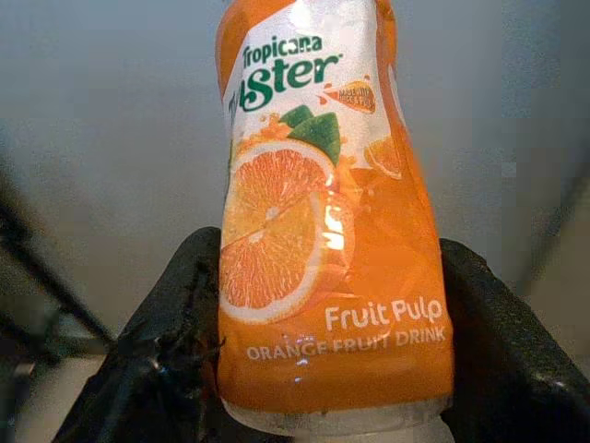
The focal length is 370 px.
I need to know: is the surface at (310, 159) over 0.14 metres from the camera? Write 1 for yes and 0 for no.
0
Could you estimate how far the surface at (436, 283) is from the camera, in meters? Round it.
approximately 0.07 metres
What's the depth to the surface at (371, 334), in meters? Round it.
approximately 0.06 metres
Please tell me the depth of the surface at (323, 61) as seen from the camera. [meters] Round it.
approximately 0.08 metres
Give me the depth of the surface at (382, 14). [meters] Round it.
approximately 0.09 metres
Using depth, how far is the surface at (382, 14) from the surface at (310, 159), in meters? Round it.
approximately 0.05 metres
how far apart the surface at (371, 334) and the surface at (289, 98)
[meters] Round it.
approximately 0.05 metres
